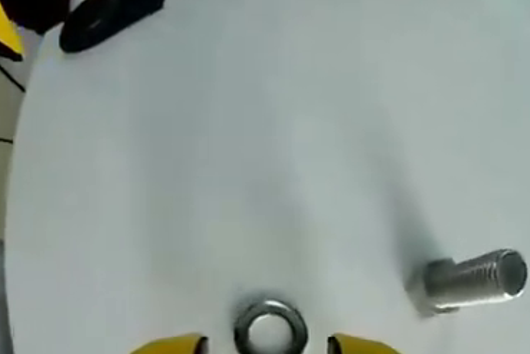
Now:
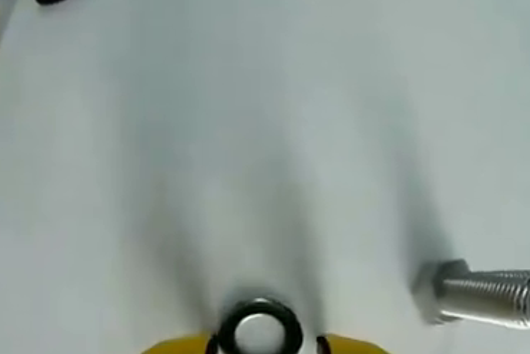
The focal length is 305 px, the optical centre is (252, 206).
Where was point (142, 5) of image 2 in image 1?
[157, 55]
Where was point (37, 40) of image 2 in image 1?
[63, 85]
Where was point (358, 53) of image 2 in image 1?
[345, 88]
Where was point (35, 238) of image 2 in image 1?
[67, 258]
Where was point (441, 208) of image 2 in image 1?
[428, 215]
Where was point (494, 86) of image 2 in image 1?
[474, 101]
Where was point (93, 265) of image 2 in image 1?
[122, 279]
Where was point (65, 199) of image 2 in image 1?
[96, 224]
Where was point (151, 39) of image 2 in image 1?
[167, 86]
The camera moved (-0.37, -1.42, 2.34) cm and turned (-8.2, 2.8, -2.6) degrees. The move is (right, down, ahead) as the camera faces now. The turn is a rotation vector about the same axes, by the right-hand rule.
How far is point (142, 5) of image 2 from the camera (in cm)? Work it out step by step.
Match in image 1: (157, 55)
Lens distortion: too large to triangulate
Estimated depth ≈ 16.7 cm
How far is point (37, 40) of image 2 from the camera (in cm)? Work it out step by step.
Match in image 1: (63, 85)
Lens distortion: too large to triangulate
Estimated depth ≈ 16.8 cm
